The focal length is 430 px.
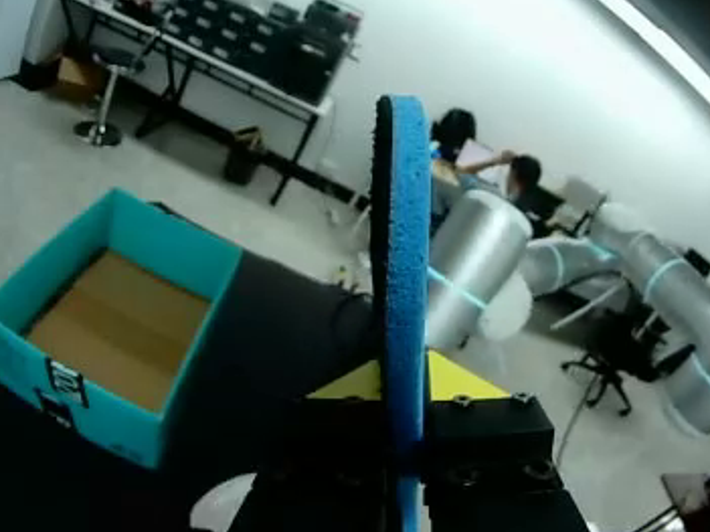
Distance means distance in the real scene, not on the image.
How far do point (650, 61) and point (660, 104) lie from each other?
1.328ft

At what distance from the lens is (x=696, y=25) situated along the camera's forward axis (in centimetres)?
214.2

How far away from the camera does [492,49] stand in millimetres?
2742

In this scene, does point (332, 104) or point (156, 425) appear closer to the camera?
point (156, 425)

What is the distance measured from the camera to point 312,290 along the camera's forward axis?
1063 mm

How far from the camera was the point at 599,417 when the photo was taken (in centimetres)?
250.0

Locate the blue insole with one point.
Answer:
(403, 241)

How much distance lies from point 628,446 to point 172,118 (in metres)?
4.222

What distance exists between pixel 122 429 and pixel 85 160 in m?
2.322

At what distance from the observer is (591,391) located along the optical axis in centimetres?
274.5

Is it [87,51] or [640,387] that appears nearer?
[87,51]

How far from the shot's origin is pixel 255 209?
278.2 cm

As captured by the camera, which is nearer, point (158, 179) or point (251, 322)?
point (251, 322)

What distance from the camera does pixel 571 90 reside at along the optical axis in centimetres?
284.7

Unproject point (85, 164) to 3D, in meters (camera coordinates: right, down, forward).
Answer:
(-1.638, -0.517, 2.149)

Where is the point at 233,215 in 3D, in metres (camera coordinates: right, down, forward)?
(-0.764, -0.295, 2.593)

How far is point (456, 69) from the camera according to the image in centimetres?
284.0

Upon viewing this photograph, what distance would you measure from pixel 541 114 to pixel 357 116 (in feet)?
4.781
